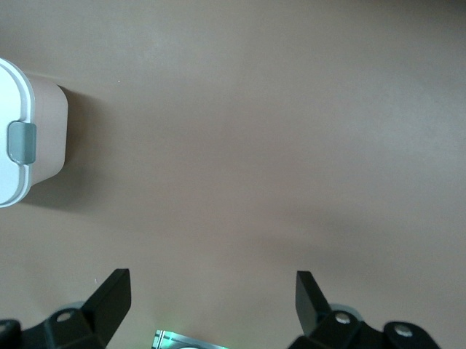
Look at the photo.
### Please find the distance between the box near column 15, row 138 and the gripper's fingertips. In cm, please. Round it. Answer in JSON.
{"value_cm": 43}

